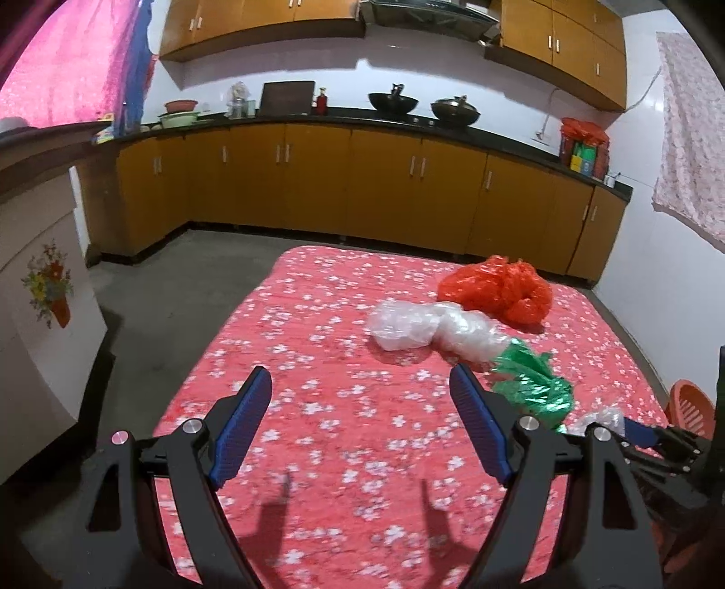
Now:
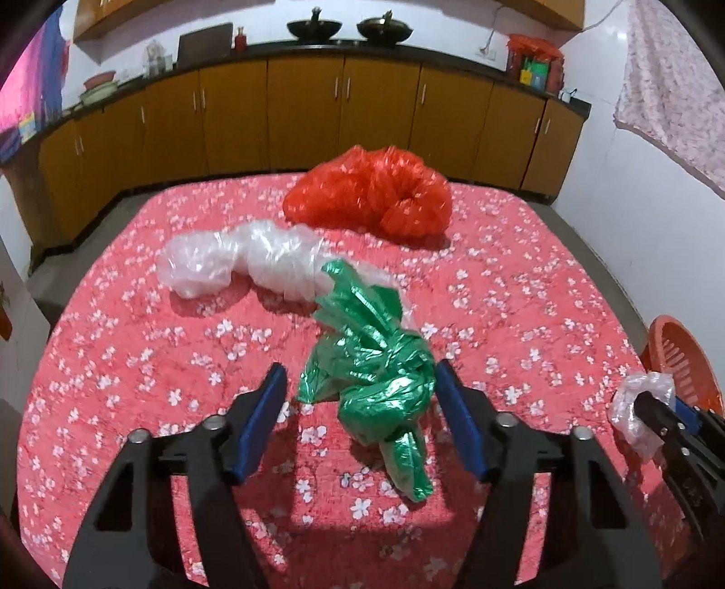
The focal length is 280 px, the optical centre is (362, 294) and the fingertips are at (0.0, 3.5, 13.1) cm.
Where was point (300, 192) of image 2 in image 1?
[454, 282]
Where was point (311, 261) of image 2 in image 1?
[491, 336]
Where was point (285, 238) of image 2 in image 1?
[474, 318]
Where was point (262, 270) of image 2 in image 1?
[460, 338]
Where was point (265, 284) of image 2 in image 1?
[459, 347]
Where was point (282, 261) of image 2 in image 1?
[474, 334]
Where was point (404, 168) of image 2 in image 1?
[529, 277]
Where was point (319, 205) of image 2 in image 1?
[468, 294]
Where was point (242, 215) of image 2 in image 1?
[399, 289]
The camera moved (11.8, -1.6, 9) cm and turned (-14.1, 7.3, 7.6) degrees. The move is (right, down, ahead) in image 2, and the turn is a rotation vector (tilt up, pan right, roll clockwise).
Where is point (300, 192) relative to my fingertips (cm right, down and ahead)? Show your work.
Match in image 1: (454, 282)
Lens distortion: too large to triangulate
Depth ≈ 23.3 cm
Right of the camera ≈ -5.5 cm
Down from the camera ≈ -9.1 cm
From the fingertips = (right, down, depth) - fingertips = (-5.5, -9.1, 23.3) - (0.0, 3.5, 13.1) = (-5.5, -12.6, 10.2) cm
Between the fingers? no
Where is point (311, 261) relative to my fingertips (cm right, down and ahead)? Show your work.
Match in image 1: (491, 336)
Lens distortion: too large to triangulate
Depth ≈ 15.6 cm
Right of the camera = (x - centre x) * depth / focal length = (311 - 362) * 15.6 / 280 = -2.8 cm
Down from the camera = (y - centre y) * depth / focal length = (261 - 294) * 15.6 / 280 = -1.8 cm
From the fingertips = (right, down, depth) - fingertips = (-2.8, -1.8, 15.6) - (0.0, 3.5, 13.1) = (-2.8, -5.3, 2.5) cm
Between the fingers? no
